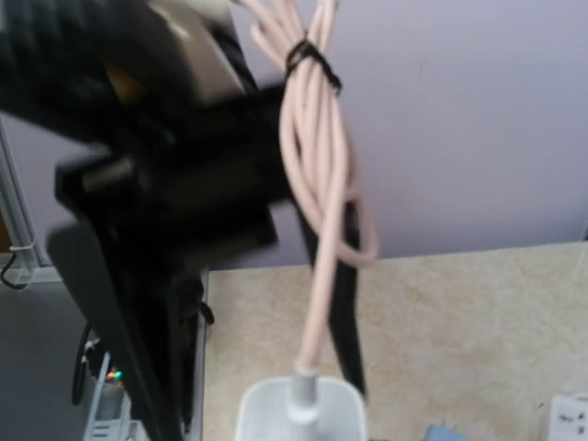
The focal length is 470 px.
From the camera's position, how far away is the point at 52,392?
506 millimetres

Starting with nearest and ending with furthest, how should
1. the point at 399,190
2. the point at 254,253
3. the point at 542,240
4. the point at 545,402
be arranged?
1. the point at 254,253
2. the point at 545,402
3. the point at 399,190
4. the point at 542,240

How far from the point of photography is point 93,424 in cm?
47.3

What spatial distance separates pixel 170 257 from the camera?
174 mm

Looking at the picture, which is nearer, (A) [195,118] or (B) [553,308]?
(A) [195,118]

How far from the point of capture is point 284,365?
0.56m

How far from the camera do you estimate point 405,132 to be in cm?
68.0

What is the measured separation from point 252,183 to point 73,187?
6.3cm

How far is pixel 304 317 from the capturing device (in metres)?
0.63

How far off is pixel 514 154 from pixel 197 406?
610mm

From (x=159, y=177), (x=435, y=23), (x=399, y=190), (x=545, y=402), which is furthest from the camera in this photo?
(x=399, y=190)

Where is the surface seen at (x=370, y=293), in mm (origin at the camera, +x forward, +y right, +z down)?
(671, 118, 106)

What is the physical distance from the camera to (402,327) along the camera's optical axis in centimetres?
61.2

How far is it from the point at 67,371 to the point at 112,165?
48.4 cm

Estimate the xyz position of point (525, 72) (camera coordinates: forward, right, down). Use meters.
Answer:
(0.648, 0.359, -0.226)

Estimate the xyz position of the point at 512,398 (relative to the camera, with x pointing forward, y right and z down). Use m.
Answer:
(0.504, 0.264, 0.210)

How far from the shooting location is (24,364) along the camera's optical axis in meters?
0.54

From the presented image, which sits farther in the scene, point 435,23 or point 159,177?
point 435,23

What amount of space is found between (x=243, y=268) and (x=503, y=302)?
40.8cm

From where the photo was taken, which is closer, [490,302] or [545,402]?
[545,402]

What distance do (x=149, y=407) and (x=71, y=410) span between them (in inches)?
17.45

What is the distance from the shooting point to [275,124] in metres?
0.15

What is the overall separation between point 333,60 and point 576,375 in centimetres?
52.2
